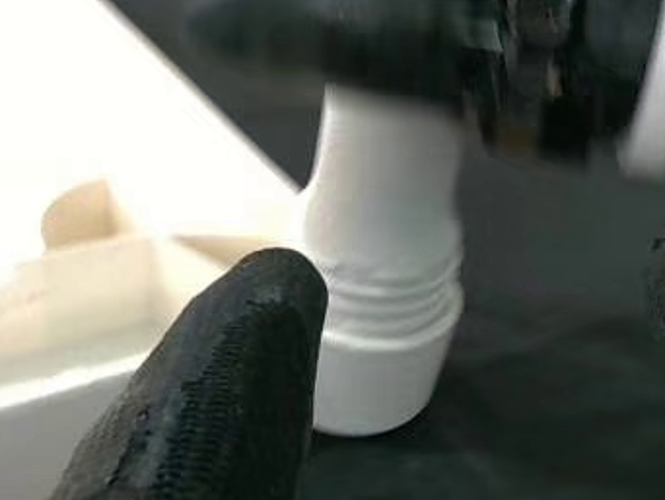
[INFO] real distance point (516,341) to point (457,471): 6 centimetres
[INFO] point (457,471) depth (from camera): 22 centimetres
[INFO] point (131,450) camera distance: 7 centimetres
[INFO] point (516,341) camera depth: 27 centimetres
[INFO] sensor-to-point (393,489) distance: 22 centimetres
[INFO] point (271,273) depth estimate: 9 centimetres
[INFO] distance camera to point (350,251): 21 centimetres
